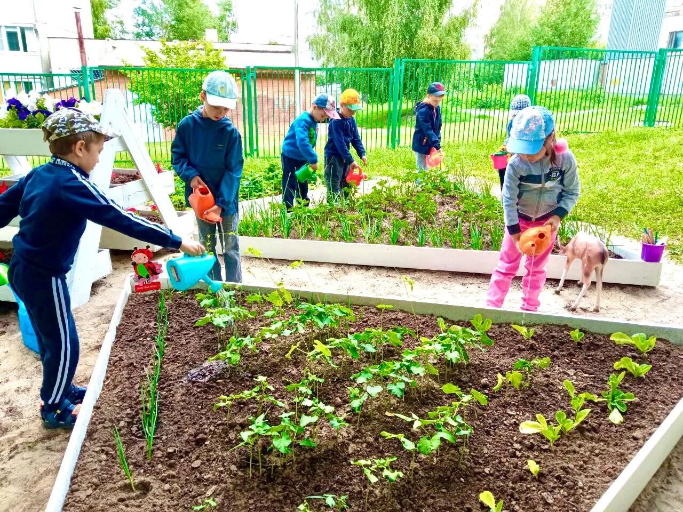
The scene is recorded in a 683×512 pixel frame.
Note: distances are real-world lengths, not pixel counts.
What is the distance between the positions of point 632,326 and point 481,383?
3.28 ft

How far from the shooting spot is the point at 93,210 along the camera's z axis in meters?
2.25

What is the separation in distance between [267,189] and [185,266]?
4.61 meters

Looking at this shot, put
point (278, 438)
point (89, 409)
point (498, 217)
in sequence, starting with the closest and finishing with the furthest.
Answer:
1. point (278, 438)
2. point (89, 409)
3. point (498, 217)

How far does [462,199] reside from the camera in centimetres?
519

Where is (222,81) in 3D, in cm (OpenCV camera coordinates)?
(-76, -111, 337)

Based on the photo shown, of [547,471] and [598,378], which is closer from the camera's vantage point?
[547,471]

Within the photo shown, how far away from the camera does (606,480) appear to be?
6.04 feet

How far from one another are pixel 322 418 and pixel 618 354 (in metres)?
1.51

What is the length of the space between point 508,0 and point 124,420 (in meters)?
52.1

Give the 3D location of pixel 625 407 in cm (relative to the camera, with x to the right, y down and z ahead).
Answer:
(117, 63, 218)

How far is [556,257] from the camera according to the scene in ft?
14.1

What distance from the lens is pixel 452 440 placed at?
1.77 metres

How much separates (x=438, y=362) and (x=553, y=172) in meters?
1.46

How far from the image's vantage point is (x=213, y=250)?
4086mm

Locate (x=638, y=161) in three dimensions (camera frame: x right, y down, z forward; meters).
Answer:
(5.10, -1.61, 9.02)

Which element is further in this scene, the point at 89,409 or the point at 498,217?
the point at 498,217

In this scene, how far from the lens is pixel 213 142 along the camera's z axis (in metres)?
3.59

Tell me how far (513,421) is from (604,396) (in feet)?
1.49

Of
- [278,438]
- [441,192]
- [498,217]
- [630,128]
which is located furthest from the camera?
[630,128]

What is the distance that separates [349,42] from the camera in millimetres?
21719

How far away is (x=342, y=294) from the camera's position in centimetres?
312

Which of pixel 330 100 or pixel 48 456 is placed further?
pixel 330 100
